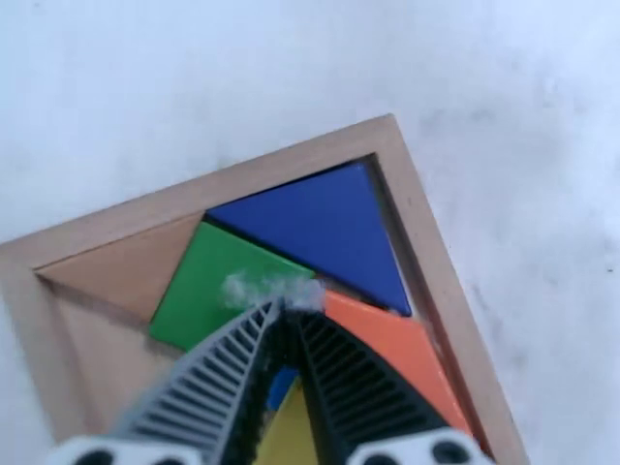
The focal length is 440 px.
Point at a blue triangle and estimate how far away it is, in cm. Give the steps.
Position in the image: (320, 220)
Endpoints: (307, 266), (358, 163)
Apparent size = sqrt((358 - 307)**2 + (266 - 163)**2) = 115 px
True size ~ 3.0 cm
Distance from the camera = focal length * true size / apparent size = 440 * 3.0 / 115 = 11.5 cm
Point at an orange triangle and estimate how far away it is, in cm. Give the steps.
Position in the image: (128, 271)
Endpoints: (118, 240), (147, 321)
Apparent size = sqrt((147 - 118)**2 + (321 - 240)**2) = 86 px
True size ~ 2.2 cm
Distance from the camera = focal length * true size / apparent size = 440 * 2.2 / 86 = 11.3 cm
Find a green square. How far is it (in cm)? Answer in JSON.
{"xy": [195, 309], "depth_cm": 11.2}
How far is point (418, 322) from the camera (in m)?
0.117
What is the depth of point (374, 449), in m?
0.072
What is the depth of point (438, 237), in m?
0.117
